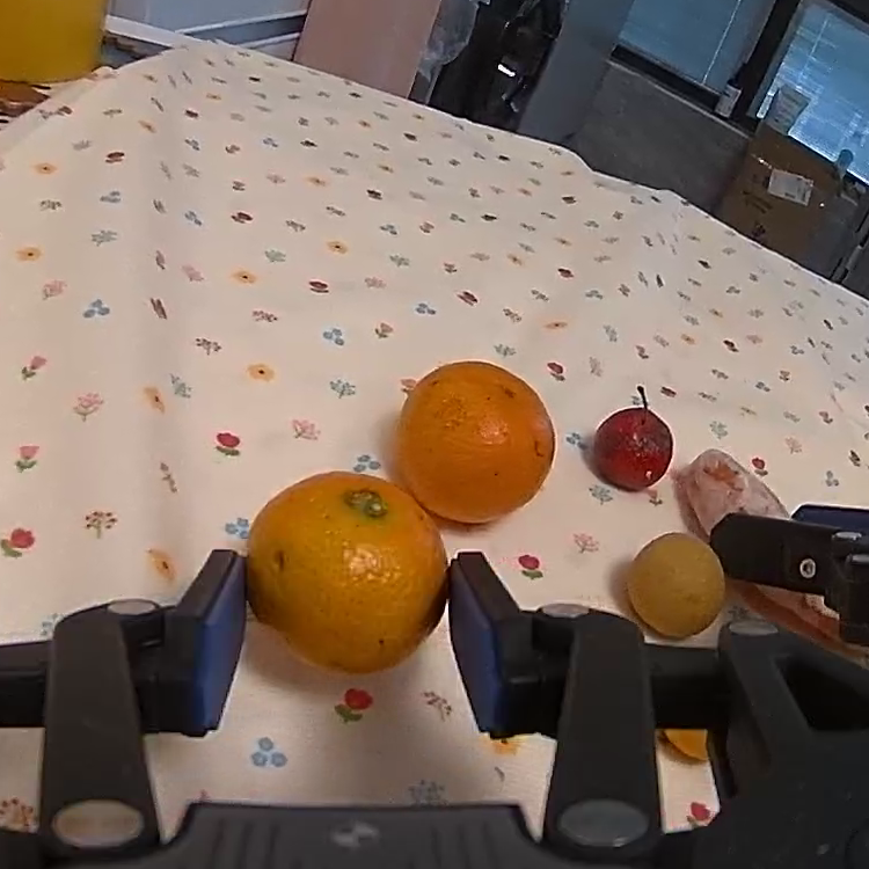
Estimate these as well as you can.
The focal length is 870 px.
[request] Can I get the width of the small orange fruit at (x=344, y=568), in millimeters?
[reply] roughly 35 millimeters
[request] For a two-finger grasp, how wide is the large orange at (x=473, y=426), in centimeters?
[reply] roughly 4.0 centimeters
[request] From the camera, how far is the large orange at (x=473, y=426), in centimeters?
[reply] roughly 20.9 centimeters
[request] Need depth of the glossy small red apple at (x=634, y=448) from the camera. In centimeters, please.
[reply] roughly 25.3 centimeters
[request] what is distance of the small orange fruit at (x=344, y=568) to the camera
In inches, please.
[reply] roughly 5.6 inches
